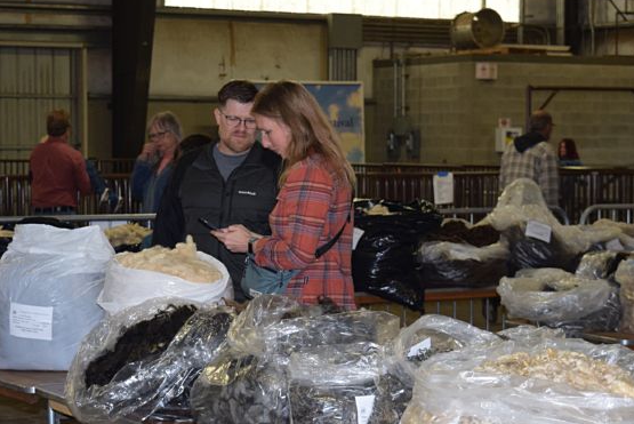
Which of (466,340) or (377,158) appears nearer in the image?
(466,340)

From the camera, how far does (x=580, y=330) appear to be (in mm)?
4641

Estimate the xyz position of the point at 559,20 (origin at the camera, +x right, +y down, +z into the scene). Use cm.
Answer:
(344, -273, 1794)

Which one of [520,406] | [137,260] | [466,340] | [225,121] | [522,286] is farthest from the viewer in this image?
[522,286]

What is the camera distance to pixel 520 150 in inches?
343

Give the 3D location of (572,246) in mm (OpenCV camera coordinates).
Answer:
(1226, 165, 6019)

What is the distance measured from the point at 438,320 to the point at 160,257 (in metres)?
0.99

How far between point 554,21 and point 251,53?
187 inches

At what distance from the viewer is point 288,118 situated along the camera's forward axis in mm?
3511

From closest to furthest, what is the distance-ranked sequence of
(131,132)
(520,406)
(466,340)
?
(520,406), (466,340), (131,132)

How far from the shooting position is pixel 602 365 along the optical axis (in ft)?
7.21

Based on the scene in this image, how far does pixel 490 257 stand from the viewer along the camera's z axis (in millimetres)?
6068

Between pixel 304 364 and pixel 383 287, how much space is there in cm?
315

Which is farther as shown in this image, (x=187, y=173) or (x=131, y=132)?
(x=131, y=132)

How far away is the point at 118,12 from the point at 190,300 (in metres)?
11.8

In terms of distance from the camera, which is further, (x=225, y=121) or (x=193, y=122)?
(x=193, y=122)

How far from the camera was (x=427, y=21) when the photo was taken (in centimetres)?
1680

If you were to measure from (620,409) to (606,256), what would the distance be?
2.99m

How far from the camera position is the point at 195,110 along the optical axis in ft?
51.0

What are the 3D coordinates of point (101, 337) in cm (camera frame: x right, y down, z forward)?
(-52, 30, 298)

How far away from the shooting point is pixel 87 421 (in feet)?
9.44

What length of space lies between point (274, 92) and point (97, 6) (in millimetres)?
11958

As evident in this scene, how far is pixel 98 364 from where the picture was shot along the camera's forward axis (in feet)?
9.56
